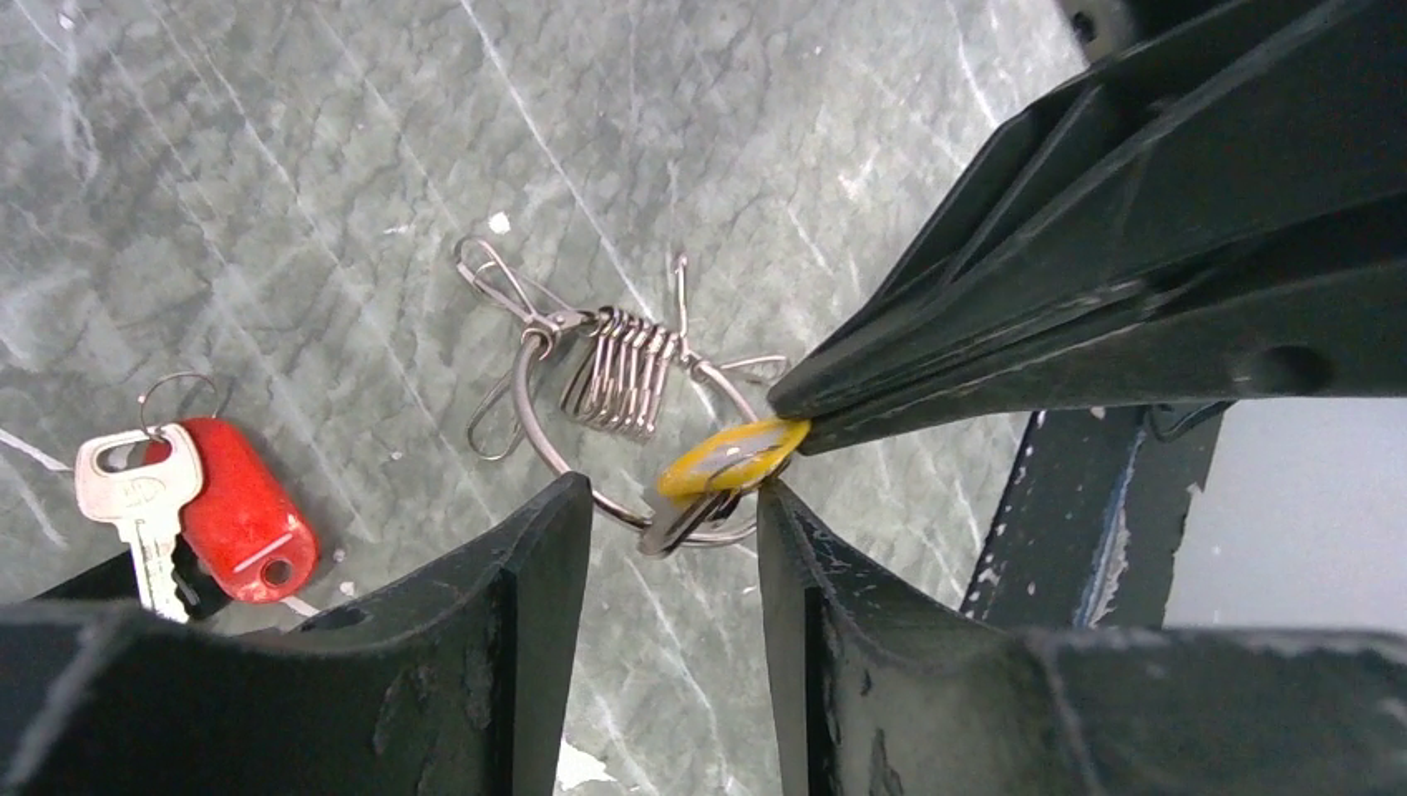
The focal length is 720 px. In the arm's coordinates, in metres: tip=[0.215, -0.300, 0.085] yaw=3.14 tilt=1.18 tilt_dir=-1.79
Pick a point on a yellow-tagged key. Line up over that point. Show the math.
Yellow-tagged key: pixel (730, 455)
Where the gripper would land: (672, 486)
Offset right in the picture ≈ 0.005 m
Offset up in the picture ≈ 0.005 m
Picture right, in the arm's axes = (cos(yaw), sin(yaw)) = (cos(3.14), sin(3.14)) = (-1.000, 0.002)
Picture up, in the arm's axes = (-sin(yaw), cos(yaw)) = (-0.002, -1.000)
Move = offset right · picture right + offset up · picture up = 0.005 · (-1.000, 0.002) + 0.005 · (-0.002, -1.000) = (-0.005, -0.005) m
New position = tip + move = (0.215, -0.300) + (-0.005, -0.005) = (0.210, -0.305) m
Distance to move = √((-0.005)² + (-0.005)²) = 0.007 m
Lined up already (within 0.02 m)? 0.007 < 0.02, so yes
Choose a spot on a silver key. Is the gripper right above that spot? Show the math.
Silver key: pixel (133, 490)
Where the gripper would land: (672, 486)
Offset right in the picture ≈ -0.103 m
Offset up in the picture ≈ -0.001 m
Picture right, in the arm's axes = (cos(yaw), sin(yaw)) = (cos(3.14), sin(3.14)) = (-1.000, 0.002)
Picture up, in the arm's axes = (-sin(yaw), cos(yaw)) = (-0.002, -1.000)
Move = offset right · picture right + offset up · picture up = -0.103 · (-1.000, 0.002) + (-0.001) · (-0.002, -1.000) = (0.103, 0.001) m
New position = tip + move = (0.215, -0.300) + (0.103, 0.001) = (0.318, -0.299) m
Distance to move = √(0.103² + 0.001²) = 0.103 m
Lined up (within 0.02 m)? 0.103 ≥ 0.02, so no
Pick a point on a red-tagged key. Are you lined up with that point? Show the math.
Red-tagged key: pixel (239, 514)
Where the gripper would land: (672, 486)
Offset right in the picture ≈ -0.081 m
Offset up in the picture ≈ -0.005 m
Picture right, in the arm's axes = (cos(yaw), sin(yaw)) = (cos(3.14), sin(3.14)) = (-1.000, 0.002)
Picture up, in the arm's axes = (-sin(yaw), cos(yaw)) = (-0.002, -1.000)
Move = offset right · picture right + offset up · picture up = -0.081 · (-1.000, 0.002) + (-0.005) · (-0.002, -1.000) = (0.081, 0.005) m
New position = tip + move = (0.215, -0.300) + (0.081, 0.005) = (0.296, -0.295) m
Distance to move = √(0.081² + 0.005²) = 0.081 m
Lined up (within 0.02 m)? 0.081 ≥ 0.02, so no
